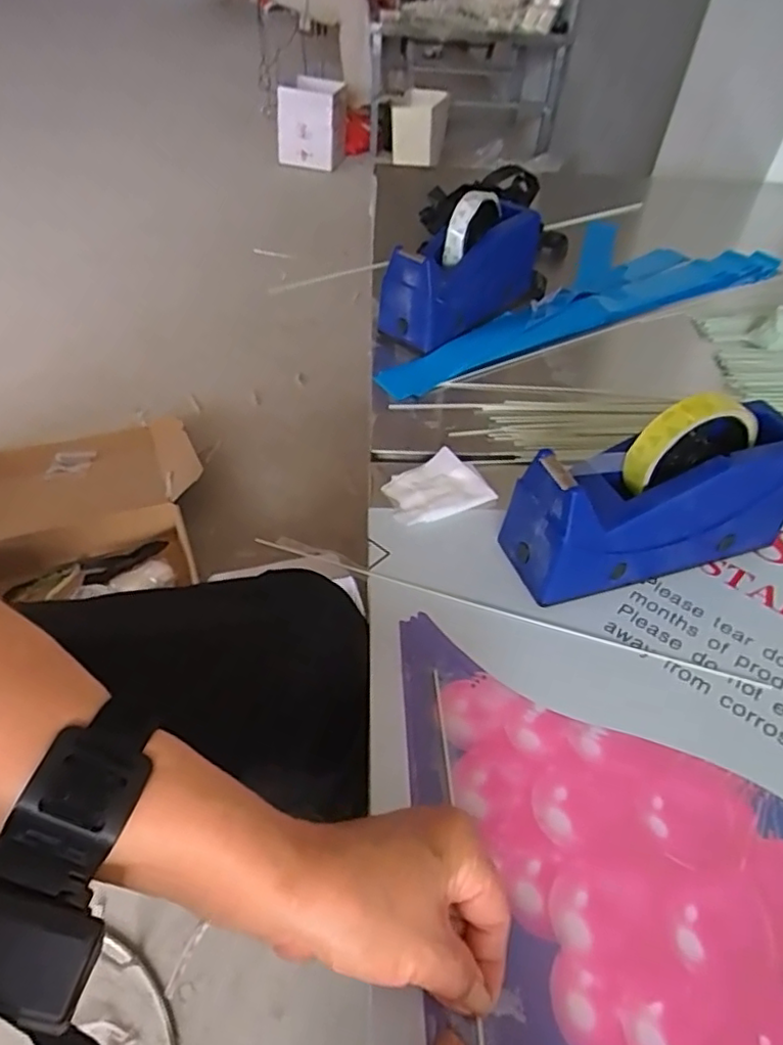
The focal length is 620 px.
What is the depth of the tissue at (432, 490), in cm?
51.1
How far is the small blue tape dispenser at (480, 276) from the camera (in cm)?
66.4
